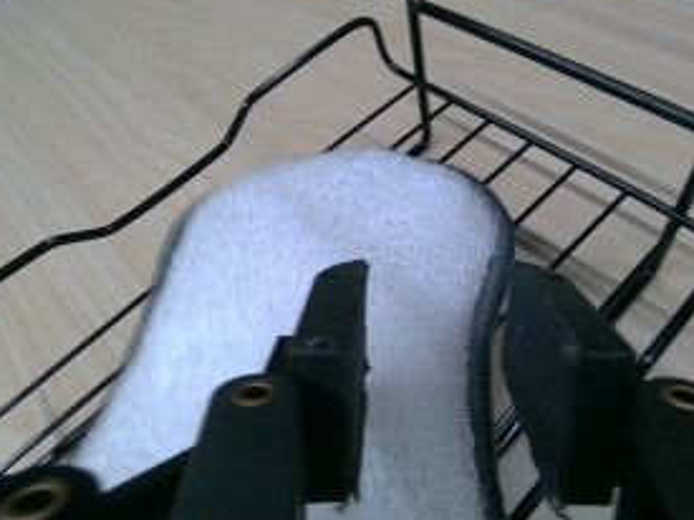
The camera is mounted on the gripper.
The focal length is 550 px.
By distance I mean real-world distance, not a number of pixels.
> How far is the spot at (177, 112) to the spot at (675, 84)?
~9.1 inches
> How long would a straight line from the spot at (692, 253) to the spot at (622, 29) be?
~5.1 inches
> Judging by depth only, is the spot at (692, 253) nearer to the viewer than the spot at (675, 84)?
yes
